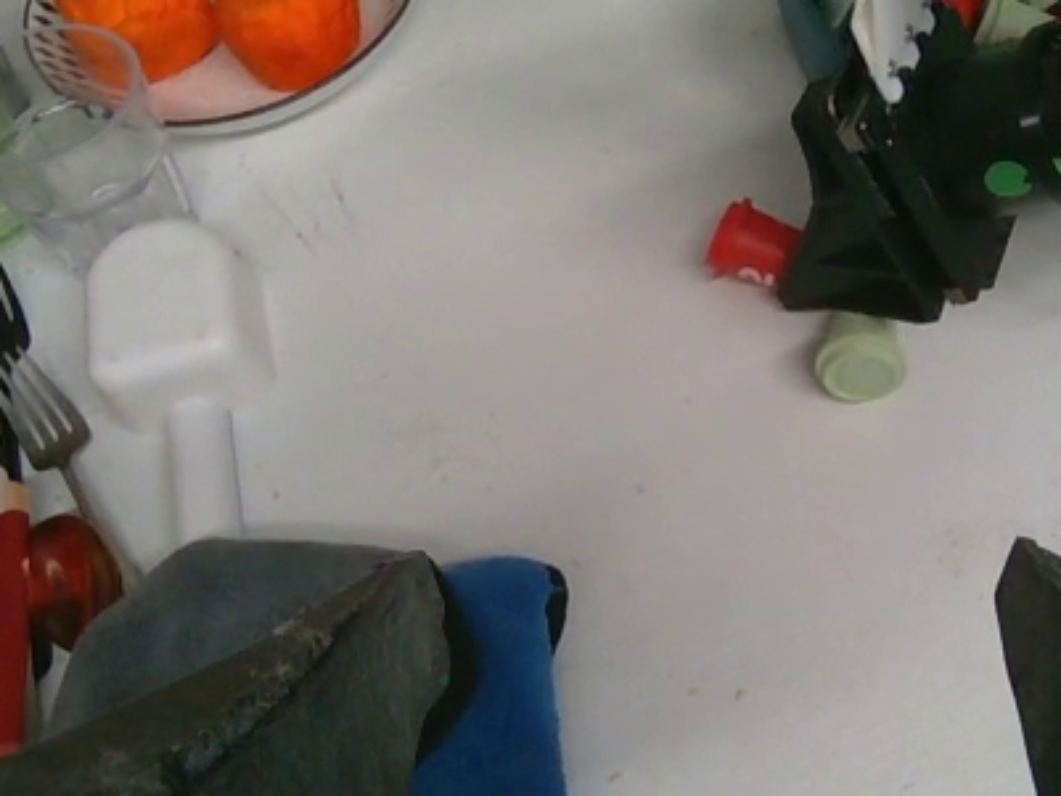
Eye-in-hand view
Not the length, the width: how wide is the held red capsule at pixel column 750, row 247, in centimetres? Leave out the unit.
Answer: 3.4
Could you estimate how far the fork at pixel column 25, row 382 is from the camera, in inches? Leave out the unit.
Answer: 17.9
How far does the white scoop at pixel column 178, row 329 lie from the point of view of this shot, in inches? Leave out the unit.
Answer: 16.7
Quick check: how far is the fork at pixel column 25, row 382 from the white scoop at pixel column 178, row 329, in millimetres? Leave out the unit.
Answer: 91
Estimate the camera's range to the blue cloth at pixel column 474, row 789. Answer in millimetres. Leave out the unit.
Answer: 337
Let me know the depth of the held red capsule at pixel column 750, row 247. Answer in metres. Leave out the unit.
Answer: 0.445
